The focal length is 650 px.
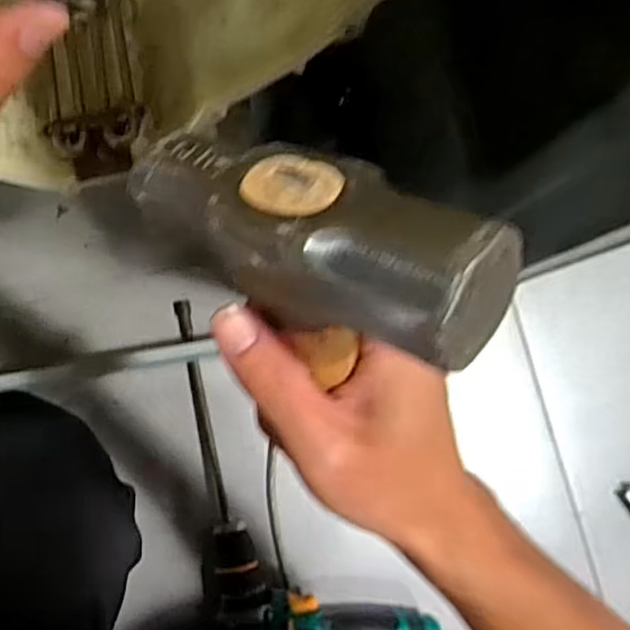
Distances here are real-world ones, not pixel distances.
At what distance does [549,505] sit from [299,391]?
0.596 meters

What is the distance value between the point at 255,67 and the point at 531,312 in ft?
1.381

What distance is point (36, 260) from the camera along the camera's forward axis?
653mm

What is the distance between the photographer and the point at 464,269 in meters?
0.157

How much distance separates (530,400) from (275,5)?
49.2 cm

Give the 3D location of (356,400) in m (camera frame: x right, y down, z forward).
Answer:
(0.010, 0.029, 0.227)

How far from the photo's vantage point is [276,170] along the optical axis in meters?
0.189

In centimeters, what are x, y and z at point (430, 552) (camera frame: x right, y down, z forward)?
(3.6, 8.5, 24.7)

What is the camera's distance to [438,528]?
0.245 m

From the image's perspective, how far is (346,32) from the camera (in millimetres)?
399

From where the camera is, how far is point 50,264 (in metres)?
0.659

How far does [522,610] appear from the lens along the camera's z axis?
0.847 feet

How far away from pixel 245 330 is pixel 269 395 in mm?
23

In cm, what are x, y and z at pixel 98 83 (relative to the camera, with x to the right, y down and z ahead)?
(-16.9, -17.8, 47.2)

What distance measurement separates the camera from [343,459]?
0.719 ft

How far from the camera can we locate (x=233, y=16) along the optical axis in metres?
0.423

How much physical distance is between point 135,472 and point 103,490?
340 mm
